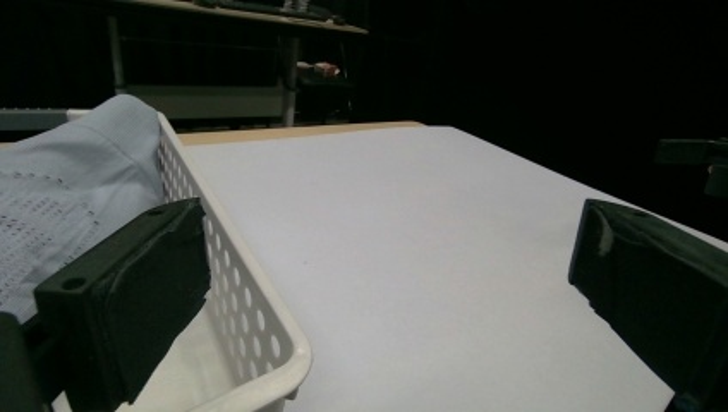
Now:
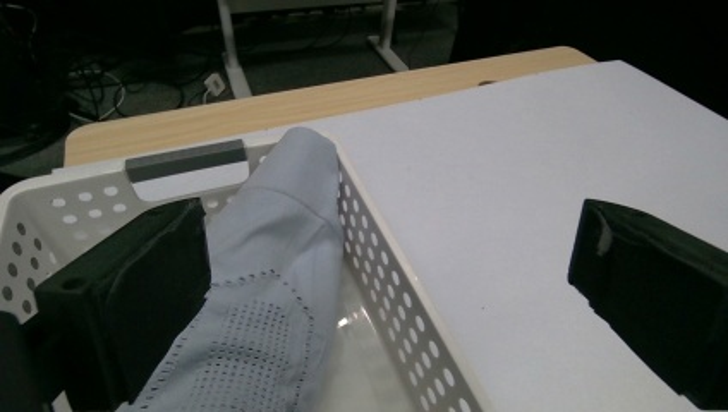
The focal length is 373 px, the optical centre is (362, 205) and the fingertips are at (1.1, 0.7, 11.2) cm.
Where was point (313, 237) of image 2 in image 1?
[119, 174]
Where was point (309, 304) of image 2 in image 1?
[97, 212]
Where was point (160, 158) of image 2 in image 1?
out of view
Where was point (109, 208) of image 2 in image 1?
out of view
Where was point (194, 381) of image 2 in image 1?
out of view
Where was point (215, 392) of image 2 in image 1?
out of view
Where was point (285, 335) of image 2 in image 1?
[58, 225]
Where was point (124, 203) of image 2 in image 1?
out of view
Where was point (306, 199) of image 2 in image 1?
[115, 140]
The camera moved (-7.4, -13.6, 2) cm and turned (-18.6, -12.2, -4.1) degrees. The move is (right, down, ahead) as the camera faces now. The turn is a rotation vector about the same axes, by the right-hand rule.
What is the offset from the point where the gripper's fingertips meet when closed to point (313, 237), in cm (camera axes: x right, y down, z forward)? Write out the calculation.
Match in image 1: (119, 174)
Lens distortion: small
Without the rotation = (119, 174) rotated by (18.6, 12.2, 4.1) degrees = (212, 40)
Shift in y = 40 - 237 = -197 px
Pixels from centre = 40 - 205 = -165 px
Depth = (focal length · move down - pixels from centre · move ahead) / shift = (373 · (-13.6) - (-165) · 2) / (-197) = (-5072.8 - (-330)) / (-197) = -4742.8 / (-197) = 24.1 cm
Right of the camera = (x - centre x) · depth / focal length = (313 - 362) · 24.1 / 373 = -3.2 cm
Down from the camera = (y - centre y) · depth / focal length = (237 - 205) · 24.1 / 373 = 2.1 cm
From the fingertips = (right, down, depth) - fingertips = (-3.2, 2.1, 24.1) - (1.1, 0.7, 11.2) = (-4.3, 1.4, 12.9) cm
Would closing now pinch that exact spot? no
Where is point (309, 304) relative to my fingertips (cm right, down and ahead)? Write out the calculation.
Match in image 1: (97, 212)
Lens distortion: small
Without the rotation = (97, 212) rotated by (18.6, 12.2, 4.1) degrees = (197, 78)
Shift in y = 78 - 304 = -226 px
Pixels from centre = 78 - 205 = -127 px
Depth = (focal length · move down - pixels from centre · move ahead) / shift = (373 · (-13.6) - (-127) · 2) / (-226) = (-5072.8 - (-254)) / (-226) = -4818.8 / (-226) = 21.3 cm
Right of the camera = (x - centre x) · depth / focal length = (309 - 362) · 21.3 / 373 = -3.0 cm
Down from the camera = (y - centre y) · depth / focal length = (304 - 205) · 21.3 / 373 = 5.7 cm
From the fingertips = (right, down, depth) - fingertips = (-3.0, 5.7, 21.3) - (1.1, 0.7, 11.2) = (-4.1, 5.0, 10.1) cm
Would closing now pinch that exact spot? no
